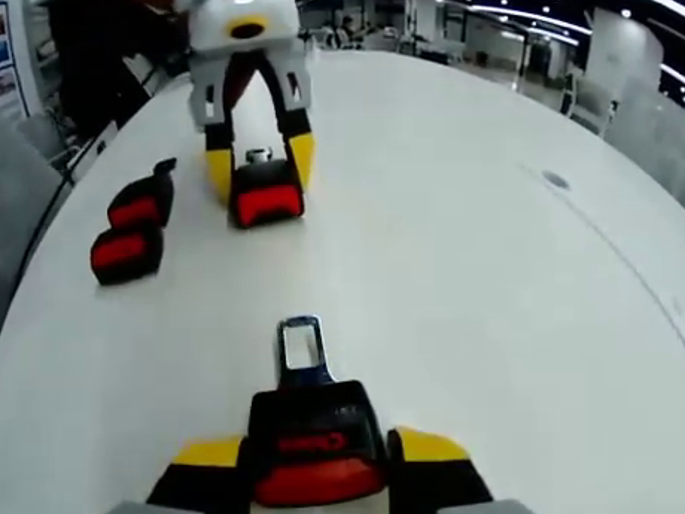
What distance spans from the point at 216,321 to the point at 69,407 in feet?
0.351

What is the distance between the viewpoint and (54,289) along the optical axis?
17.6cm

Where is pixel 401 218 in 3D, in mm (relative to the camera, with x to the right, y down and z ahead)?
(46, -31, 241)

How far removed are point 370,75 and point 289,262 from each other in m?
0.769

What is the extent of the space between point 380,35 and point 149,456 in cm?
642.9

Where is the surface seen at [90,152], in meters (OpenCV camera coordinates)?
(-0.640, -0.303, 0.594)

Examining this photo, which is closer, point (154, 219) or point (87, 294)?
point (87, 294)

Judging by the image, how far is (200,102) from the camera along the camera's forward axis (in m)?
0.206

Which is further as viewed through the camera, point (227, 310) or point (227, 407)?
point (227, 310)

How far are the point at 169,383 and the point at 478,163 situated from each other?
37.1cm

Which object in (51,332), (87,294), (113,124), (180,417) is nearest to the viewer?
(180,417)

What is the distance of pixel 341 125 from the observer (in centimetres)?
40.8

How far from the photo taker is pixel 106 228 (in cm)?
23.5

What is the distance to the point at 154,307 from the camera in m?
0.169

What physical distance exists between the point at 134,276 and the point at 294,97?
18.1 cm

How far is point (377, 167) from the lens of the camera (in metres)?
0.308

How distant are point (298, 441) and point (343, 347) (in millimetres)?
65

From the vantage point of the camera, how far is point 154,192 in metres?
0.214

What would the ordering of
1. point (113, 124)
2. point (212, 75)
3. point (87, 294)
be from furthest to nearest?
1. point (113, 124)
2. point (212, 75)
3. point (87, 294)

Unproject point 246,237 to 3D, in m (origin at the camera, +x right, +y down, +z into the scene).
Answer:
(-0.069, -0.015, 0.219)

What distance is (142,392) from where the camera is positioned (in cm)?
12.6

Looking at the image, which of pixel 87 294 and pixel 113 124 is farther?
pixel 113 124

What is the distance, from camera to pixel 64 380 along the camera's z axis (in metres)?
0.122
